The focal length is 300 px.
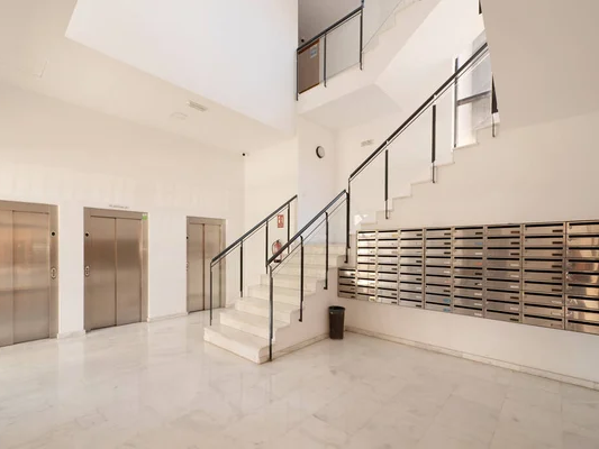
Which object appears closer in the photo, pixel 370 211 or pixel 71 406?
pixel 71 406

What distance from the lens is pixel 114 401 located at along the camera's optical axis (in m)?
2.75

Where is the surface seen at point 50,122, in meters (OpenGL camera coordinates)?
(-3.69, 1.50, -4.47)

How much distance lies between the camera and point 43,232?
4.46 m

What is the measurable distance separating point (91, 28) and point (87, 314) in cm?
408

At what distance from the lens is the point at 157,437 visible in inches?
88.3

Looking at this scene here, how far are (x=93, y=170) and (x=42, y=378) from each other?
122 inches

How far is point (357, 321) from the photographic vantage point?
4.79 metres

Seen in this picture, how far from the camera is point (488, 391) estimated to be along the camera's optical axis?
9.74ft

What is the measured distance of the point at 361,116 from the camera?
19.7 feet

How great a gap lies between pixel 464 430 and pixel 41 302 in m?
5.49

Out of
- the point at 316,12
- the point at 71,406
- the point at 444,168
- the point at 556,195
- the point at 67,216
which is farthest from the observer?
the point at 316,12

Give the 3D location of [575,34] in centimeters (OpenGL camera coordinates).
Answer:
(175, 121, -193)

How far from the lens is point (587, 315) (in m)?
2.98

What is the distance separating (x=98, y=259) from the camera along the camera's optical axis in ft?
16.5

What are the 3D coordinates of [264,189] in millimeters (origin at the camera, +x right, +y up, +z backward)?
(-757, 770, -6609)

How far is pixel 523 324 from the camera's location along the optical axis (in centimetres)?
343

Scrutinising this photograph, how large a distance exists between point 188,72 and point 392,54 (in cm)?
300

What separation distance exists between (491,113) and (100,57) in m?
4.66

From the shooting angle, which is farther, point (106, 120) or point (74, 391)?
point (106, 120)

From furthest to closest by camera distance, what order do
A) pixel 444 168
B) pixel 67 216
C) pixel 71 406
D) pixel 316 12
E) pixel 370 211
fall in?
pixel 316 12 > pixel 370 211 > pixel 67 216 > pixel 444 168 > pixel 71 406

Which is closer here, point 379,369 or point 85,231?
point 379,369

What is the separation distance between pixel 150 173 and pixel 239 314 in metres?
3.12
